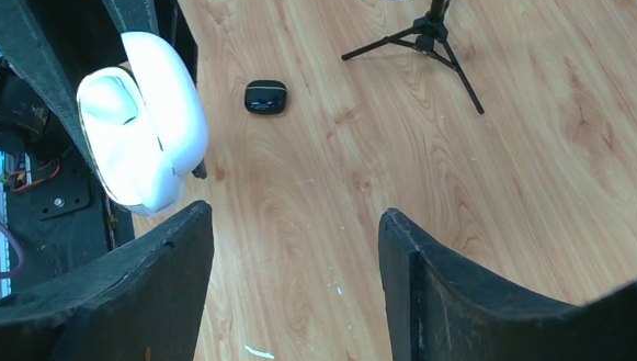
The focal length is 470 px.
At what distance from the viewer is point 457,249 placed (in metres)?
0.528

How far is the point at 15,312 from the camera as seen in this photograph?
0.067 metres

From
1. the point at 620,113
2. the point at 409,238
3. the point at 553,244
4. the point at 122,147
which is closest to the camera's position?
the point at 409,238

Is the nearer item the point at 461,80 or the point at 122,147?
the point at 122,147

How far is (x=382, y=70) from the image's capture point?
23.80 inches

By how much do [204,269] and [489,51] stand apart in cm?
56.5

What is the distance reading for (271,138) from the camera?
58.5cm

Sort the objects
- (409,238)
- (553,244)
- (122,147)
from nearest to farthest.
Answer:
(409,238) < (122,147) < (553,244)

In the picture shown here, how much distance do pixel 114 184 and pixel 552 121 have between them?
54.8 centimetres

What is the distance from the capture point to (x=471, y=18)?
620 mm

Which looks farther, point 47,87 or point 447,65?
point 447,65

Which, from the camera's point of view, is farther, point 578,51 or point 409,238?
point 578,51

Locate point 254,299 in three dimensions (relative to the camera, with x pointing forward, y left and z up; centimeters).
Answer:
(52.6, 7.0, -13.0)

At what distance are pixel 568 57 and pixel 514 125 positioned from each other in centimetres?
12.3

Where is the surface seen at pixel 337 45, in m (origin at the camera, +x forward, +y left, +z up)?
(0.621, -0.025, 0.180)

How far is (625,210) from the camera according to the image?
1.732ft

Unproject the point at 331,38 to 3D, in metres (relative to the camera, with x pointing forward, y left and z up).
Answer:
(0.624, -0.018, 0.190)

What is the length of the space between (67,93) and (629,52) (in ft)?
2.157

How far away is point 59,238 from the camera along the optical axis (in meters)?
0.558

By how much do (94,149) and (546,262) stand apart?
496 mm

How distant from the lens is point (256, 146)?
1.913 ft

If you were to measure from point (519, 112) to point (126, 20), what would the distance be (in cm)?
51.7

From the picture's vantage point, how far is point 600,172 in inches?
21.38
